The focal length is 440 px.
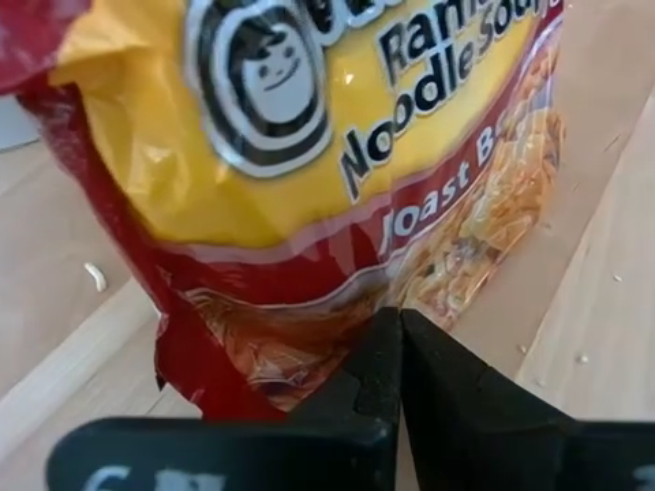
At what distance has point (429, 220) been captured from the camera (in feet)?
0.303

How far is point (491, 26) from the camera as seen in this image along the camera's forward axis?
7.9 centimetres

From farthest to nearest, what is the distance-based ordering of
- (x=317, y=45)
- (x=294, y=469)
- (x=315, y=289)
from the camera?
(x=315, y=289), (x=317, y=45), (x=294, y=469)

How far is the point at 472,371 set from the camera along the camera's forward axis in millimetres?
71

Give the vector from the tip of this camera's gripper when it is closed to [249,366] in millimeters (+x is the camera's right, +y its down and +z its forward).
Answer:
(-33, 4, -18)

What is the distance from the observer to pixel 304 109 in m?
0.060

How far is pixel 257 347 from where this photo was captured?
3.51 inches

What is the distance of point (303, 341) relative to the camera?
0.093 meters

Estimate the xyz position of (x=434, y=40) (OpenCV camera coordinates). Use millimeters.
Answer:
(17, -33, 70)

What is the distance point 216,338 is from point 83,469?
0.148ft

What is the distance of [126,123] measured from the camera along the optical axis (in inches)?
2.06

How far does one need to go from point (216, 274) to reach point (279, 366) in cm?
3.3

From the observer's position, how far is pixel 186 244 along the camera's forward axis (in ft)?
0.209

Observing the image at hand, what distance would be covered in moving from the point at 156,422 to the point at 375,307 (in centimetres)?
6.7

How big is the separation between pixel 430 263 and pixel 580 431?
0.238 ft

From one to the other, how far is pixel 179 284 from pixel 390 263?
4.2 cm

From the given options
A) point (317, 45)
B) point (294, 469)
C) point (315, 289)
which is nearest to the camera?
point (294, 469)

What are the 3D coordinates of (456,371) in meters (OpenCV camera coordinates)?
(0.021, 0.021, 0.071)

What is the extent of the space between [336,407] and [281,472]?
0.99 inches

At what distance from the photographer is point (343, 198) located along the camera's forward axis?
2.84 inches

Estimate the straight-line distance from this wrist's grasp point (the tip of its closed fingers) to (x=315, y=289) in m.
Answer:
0.036

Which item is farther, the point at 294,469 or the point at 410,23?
the point at 410,23

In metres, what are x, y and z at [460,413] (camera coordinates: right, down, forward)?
(0.018, 0.023, 0.059)

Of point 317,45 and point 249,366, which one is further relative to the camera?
point 249,366
